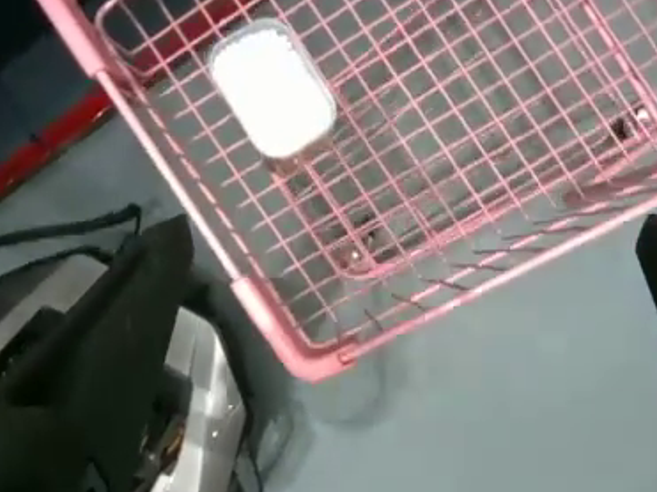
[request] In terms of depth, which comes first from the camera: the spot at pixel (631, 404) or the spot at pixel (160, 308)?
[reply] The spot at pixel (160, 308), it seems.
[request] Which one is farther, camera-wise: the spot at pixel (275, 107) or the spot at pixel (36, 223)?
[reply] The spot at pixel (36, 223), it's more distant.
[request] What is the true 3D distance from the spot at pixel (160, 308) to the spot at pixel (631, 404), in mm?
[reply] Somewhere around 1087 millimeters.
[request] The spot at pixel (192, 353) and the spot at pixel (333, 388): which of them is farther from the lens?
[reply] The spot at pixel (333, 388), by depth.
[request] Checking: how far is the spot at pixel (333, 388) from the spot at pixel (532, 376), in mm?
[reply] ~361 millimeters
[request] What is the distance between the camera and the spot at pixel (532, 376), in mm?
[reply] I'd estimate 1016 millimeters.
